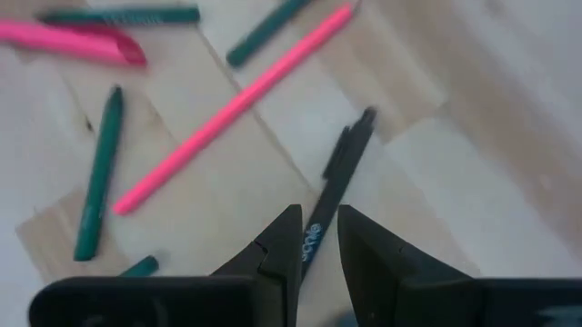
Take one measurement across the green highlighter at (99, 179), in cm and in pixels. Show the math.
True span ≈ 8.7 cm
Endpoints: (83, 261), (118, 87)
Span in pixels = √((118 − 83)² + (261 − 87)²) = 177 px
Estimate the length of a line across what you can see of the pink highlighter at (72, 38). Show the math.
True span ≈ 1.5 cm
Endpoints: (70, 54), (75, 26)
Span in pixels = √((75 − 70)² + (54 − 26)²) = 28 px
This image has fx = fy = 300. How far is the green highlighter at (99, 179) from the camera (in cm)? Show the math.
Distance = focal length × true span ÷ span in pixels = 300 × 8.7 ÷ 177 = 14.7 cm
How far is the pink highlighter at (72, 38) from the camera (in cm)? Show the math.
Distance = focal length × true span ÷ span in pixels = 300 × 1.5 ÷ 28 = 16.1 cm
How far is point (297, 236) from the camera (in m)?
0.08
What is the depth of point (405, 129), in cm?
15.4
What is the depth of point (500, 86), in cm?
15.7
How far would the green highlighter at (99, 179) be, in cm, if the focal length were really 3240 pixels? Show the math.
Distance = focal length × true span ÷ span in pixels = 3240 × 8.7 ÷ 177 = 159.3 cm
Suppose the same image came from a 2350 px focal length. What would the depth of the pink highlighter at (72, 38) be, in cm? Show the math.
Distance = focal length × true span ÷ span in pixels = 2350 × 1.5 ÷ 28 = 125.9 cm
